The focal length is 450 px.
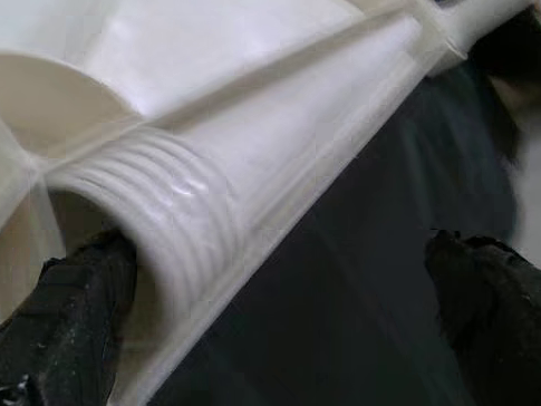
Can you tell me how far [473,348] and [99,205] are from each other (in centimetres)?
7.6

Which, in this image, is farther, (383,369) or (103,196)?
(383,369)

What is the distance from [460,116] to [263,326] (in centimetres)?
38.5

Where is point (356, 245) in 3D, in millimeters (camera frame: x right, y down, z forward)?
(49, 25, 261)

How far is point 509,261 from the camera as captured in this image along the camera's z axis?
0.084 m

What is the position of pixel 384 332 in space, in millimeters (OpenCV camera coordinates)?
(63, 73, 255)

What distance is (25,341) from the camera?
6.0 cm

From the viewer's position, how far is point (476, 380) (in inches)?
3.30

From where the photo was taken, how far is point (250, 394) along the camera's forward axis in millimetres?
178

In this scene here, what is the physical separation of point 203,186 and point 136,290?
1.05 inches

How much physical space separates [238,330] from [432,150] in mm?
278

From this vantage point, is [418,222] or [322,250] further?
[418,222]

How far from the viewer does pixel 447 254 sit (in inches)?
3.88

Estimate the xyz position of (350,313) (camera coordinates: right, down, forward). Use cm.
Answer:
(4.2, 5.8, 23.9)

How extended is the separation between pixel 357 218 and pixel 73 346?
8.64 inches

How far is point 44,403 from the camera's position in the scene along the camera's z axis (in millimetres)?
59

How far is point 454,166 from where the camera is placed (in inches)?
16.50

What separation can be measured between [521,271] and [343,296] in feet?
0.534

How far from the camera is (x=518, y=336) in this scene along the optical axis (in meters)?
0.072

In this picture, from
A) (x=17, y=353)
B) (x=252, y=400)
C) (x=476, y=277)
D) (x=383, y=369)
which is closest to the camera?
(x=17, y=353)

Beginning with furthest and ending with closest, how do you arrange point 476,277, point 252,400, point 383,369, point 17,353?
point 383,369, point 252,400, point 476,277, point 17,353

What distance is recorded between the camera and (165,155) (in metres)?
0.100

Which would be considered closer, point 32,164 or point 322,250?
point 32,164
